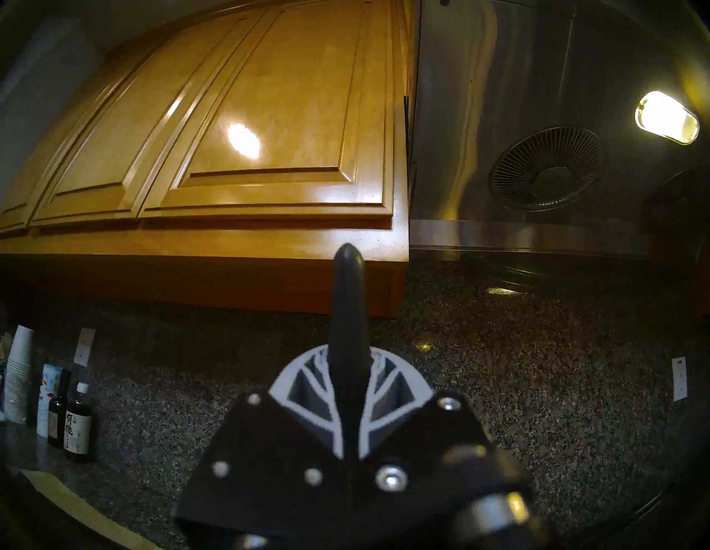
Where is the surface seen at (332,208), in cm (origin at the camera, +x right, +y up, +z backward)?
(-2.4, 8.8, -36.5)

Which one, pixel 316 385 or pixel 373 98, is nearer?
pixel 316 385

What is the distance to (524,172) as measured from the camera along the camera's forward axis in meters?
0.45

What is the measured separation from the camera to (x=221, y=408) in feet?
1.81

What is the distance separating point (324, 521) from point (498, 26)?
434 millimetres

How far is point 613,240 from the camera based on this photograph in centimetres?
54.1

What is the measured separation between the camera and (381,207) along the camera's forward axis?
35.8 centimetres

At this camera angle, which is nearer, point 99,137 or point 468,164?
point 468,164

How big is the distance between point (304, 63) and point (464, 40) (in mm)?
389

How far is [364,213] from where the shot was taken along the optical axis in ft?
1.17

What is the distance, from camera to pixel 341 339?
104 millimetres

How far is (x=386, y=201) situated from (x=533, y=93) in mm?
259

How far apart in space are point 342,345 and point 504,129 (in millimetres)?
443

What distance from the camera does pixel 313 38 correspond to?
0.59 m

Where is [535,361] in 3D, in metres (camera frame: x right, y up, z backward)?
(0.391, -0.186, -0.524)

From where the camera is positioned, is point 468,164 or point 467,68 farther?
point 468,164

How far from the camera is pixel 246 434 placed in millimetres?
65
